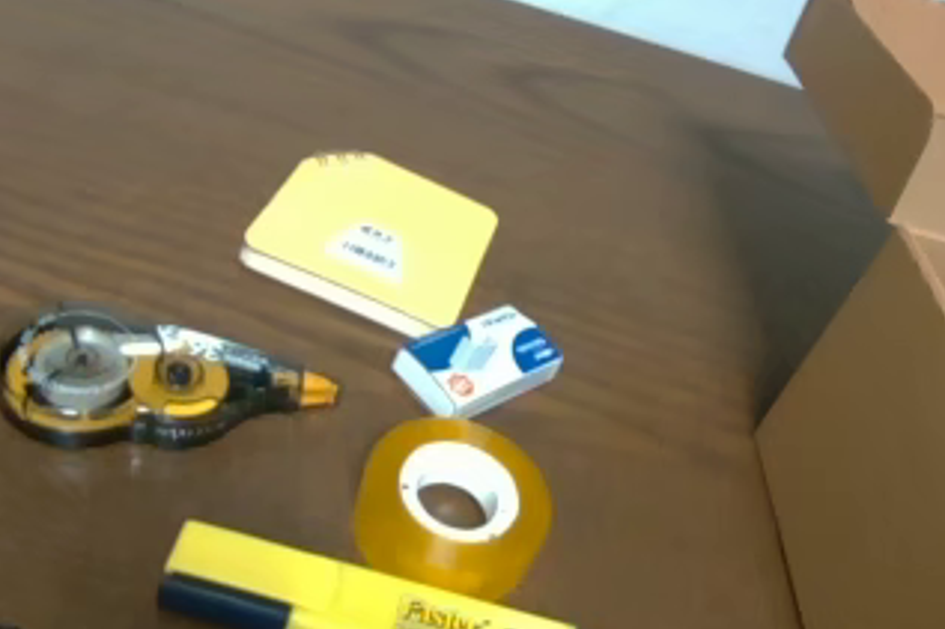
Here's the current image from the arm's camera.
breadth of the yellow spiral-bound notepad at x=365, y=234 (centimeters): 7.9
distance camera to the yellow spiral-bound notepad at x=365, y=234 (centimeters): 36.2
